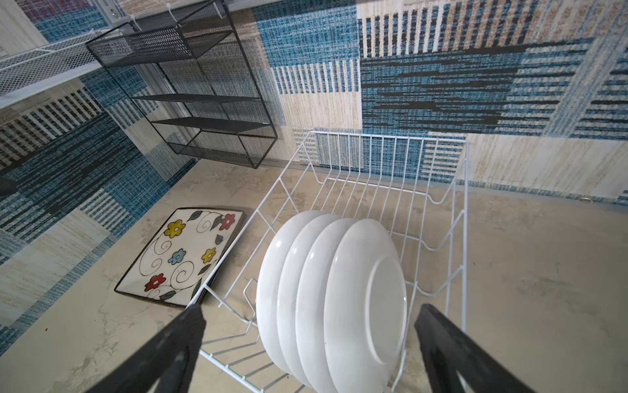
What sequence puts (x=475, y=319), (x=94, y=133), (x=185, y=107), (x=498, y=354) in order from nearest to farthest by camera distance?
1. (x=498, y=354)
2. (x=475, y=319)
3. (x=94, y=133)
4. (x=185, y=107)

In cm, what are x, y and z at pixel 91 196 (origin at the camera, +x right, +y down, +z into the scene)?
(-60.4, 0.7, 60.7)

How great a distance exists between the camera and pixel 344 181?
571 mm

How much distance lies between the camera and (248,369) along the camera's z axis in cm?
34.5

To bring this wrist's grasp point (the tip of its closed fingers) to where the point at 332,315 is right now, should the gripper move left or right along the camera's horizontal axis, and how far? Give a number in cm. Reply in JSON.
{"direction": "right", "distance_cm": 2.3}

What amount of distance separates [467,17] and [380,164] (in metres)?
0.300

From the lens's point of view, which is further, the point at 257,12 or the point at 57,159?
the point at 57,159

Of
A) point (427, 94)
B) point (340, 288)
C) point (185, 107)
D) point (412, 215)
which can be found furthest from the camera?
point (185, 107)

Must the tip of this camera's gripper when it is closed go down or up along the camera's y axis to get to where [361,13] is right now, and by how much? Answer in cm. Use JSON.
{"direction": "up", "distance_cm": 34.2}

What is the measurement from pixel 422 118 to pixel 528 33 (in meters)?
0.177

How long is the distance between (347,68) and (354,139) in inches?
6.09

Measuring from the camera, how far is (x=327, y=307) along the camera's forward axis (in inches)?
8.52

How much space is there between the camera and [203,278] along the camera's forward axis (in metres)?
0.427

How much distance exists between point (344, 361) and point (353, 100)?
449 mm

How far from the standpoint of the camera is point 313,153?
25.24 inches

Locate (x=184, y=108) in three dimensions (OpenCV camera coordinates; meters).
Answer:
(-0.410, -0.260, 0.717)

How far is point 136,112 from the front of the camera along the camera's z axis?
2.209 feet

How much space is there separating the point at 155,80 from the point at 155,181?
0.301 metres

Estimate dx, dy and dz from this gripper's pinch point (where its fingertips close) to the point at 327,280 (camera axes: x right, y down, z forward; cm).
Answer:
(1.9, 3.5, 13.9)

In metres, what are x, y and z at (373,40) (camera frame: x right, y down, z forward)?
(0.114, -0.261, 0.401)

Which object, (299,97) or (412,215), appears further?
(299,97)

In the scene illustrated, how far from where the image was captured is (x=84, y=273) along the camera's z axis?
2.014 feet

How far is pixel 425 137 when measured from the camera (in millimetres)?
478

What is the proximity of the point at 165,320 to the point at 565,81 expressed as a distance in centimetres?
78.1

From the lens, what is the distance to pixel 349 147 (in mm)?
558

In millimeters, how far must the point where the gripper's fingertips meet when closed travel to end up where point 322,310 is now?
144

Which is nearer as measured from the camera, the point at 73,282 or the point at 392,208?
the point at 392,208
